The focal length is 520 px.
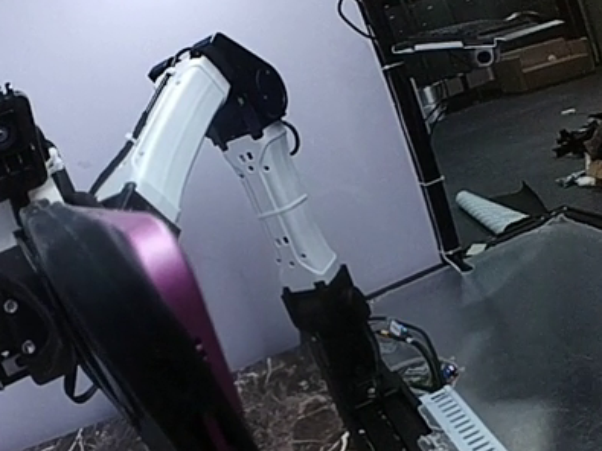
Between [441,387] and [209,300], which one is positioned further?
[209,300]

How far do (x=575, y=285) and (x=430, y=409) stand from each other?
303 millimetres

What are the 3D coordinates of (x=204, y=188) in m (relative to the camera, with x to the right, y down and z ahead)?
(-0.149, -0.059, 0.807)

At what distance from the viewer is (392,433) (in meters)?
0.53

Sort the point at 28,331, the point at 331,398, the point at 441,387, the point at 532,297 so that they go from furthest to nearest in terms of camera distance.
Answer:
the point at 532,297 > the point at 331,398 > the point at 441,387 > the point at 28,331

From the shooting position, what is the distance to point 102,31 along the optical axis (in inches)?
29.39

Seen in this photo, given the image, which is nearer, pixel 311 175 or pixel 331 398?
pixel 331 398

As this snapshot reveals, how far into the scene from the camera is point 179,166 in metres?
0.43

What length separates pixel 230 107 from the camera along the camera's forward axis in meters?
0.53

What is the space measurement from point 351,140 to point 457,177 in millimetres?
3784

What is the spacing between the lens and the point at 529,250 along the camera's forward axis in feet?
2.74

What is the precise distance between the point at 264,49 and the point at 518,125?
5.03 meters

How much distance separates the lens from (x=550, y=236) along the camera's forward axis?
2.794ft

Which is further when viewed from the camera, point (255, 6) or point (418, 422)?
point (255, 6)

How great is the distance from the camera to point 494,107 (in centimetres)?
610.1

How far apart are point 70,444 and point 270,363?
354 mm

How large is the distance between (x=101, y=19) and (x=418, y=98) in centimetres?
52.1

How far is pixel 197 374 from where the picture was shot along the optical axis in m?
0.07

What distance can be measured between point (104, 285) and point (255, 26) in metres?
0.79

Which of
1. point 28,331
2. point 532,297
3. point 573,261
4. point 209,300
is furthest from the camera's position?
point 209,300

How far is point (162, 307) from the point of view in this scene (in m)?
0.07

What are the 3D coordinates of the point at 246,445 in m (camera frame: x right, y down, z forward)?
(-0.009, 0.036, 0.081)

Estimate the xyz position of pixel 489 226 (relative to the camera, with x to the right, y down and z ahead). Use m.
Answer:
(1.172, -0.012, 3.113)
